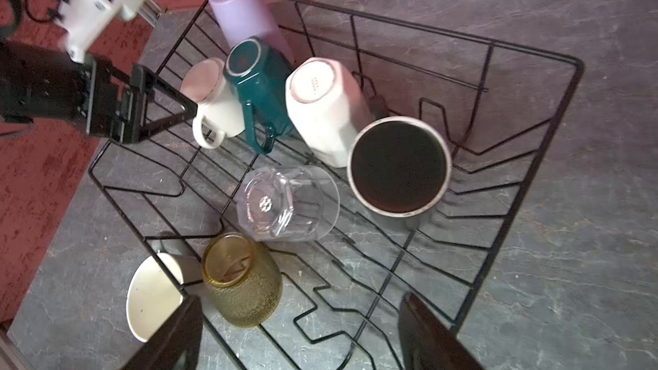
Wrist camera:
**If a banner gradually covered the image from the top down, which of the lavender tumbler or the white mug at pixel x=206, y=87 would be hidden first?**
The lavender tumbler

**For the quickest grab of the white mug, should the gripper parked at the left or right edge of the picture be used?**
Left

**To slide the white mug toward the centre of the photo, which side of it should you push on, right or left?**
Left

